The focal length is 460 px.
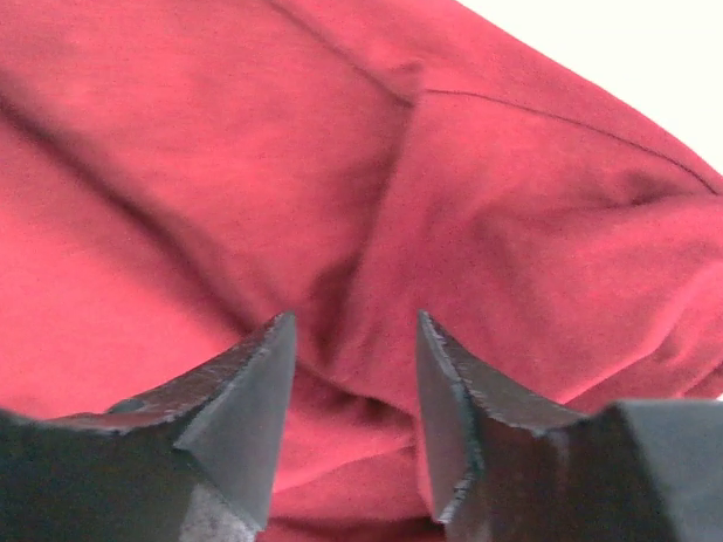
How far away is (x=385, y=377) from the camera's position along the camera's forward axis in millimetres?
193

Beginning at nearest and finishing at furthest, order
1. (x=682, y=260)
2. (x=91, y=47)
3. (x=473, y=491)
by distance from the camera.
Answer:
(x=473, y=491) < (x=91, y=47) < (x=682, y=260)

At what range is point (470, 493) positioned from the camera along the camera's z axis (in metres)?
0.07

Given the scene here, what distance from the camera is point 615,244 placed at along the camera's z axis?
0.626ft

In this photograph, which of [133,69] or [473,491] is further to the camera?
[133,69]

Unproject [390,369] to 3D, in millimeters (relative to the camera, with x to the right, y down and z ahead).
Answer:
(12, 41, 193)

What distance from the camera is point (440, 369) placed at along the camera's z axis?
0.313ft

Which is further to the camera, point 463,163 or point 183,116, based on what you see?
point 463,163

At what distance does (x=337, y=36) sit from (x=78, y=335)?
0.15 metres

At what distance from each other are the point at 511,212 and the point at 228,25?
0.401ft

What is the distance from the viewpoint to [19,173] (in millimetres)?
152

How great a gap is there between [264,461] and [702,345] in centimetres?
21.7

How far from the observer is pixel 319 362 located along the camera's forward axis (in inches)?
7.48

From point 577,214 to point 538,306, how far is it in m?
0.04

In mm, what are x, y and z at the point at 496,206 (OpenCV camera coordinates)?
(54, -26, 182)

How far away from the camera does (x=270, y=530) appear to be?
24.3cm

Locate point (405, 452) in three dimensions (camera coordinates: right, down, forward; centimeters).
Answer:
(2.2, 9.3, 23.6)

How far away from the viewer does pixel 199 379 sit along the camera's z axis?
0.09 meters

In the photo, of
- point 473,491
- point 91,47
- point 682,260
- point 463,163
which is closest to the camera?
point 473,491

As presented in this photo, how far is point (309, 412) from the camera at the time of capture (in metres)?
0.20

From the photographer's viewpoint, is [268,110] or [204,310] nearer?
[268,110]

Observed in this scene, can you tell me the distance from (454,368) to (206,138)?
0.371ft

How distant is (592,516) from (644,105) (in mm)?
182
